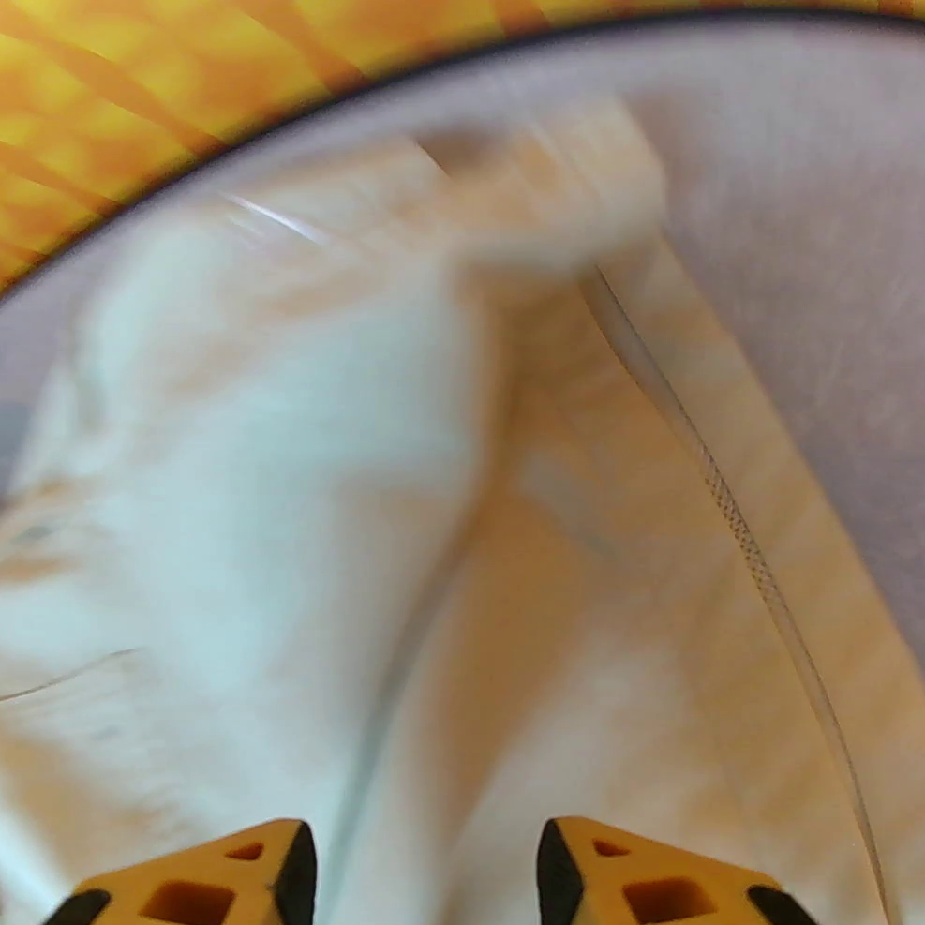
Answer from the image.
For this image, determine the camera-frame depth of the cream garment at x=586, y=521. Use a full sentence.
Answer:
Measured from the camera, the cream garment at x=586, y=521 is 14.3 centimeters away.
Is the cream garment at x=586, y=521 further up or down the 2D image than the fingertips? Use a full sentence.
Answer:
In the 2D image, the cream garment at x=586, y=521 appears further up.
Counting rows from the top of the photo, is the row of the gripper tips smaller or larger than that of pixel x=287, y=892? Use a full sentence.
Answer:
The row number is smaller for the gripper tips.
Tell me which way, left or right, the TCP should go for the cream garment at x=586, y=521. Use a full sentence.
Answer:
To center on the cream garment at x=586, y=521, the arm must translate right.
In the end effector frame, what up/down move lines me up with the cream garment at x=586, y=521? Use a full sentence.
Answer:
Relative to where the jaws point in the wrist view, the cream garment at x=586, y=521 is 1.7 centimeters up.
